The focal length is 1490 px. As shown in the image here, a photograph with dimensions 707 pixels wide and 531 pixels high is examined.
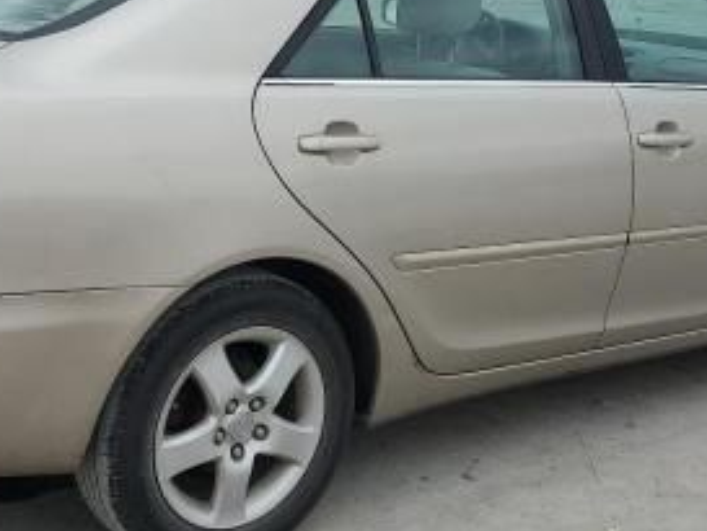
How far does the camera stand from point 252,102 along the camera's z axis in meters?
3.30

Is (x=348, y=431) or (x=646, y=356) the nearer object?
(x=348, y=431)

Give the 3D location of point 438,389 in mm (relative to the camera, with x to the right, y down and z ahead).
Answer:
(218, 317, 3842)

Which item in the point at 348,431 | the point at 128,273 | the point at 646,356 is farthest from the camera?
the point at 646,356

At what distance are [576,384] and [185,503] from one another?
6.26ft

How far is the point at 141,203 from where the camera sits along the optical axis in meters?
3.07

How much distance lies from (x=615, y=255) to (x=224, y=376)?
130 centimetres

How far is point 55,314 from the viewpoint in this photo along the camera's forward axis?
2.98m

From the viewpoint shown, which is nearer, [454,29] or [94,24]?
[94,24]

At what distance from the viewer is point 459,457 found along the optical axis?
4.25 metres

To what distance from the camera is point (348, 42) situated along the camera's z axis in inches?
140

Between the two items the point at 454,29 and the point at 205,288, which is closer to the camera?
the point at 205,288

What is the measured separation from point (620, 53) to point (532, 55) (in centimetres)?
31

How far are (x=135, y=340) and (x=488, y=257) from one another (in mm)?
1049

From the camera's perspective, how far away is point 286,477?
11.5ft

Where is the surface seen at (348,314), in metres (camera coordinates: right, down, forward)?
(-0.01, 0.12, 3.60)

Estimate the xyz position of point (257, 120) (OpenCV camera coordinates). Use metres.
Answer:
(-0.21, -0.32, 3.29)

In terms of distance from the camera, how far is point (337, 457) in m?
3.61

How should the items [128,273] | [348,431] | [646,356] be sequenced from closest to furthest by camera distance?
[128,273] < [348,431] < [646,356]

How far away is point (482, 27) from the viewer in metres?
3.94

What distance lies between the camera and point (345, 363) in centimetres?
355

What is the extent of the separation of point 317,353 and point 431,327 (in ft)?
1.22

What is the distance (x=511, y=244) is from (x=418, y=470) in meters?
0.73
